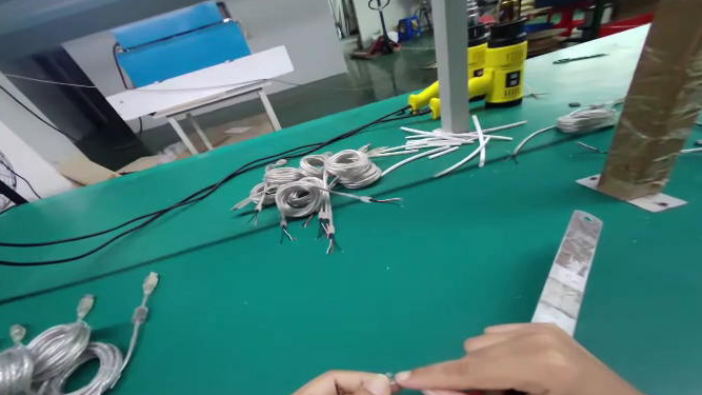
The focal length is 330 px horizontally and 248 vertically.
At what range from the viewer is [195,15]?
1.961 metres

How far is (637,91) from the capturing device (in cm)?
38.2

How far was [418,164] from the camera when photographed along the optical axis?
0.641m

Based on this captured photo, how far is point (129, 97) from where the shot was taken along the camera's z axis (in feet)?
7.225

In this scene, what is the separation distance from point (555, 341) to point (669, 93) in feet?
1.131

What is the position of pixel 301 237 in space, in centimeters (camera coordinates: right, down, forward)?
(-8.0, 8.0, 49.3)

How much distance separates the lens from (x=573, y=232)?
334 mm

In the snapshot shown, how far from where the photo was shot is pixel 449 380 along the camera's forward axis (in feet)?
0.609

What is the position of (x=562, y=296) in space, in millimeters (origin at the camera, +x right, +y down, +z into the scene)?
(152, 97, 269)

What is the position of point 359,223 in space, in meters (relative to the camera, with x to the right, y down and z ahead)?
(0.008, 0.050, 0.495)

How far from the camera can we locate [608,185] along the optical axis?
470 millimetres

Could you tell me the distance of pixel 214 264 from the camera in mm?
466

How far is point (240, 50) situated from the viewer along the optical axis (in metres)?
2.196
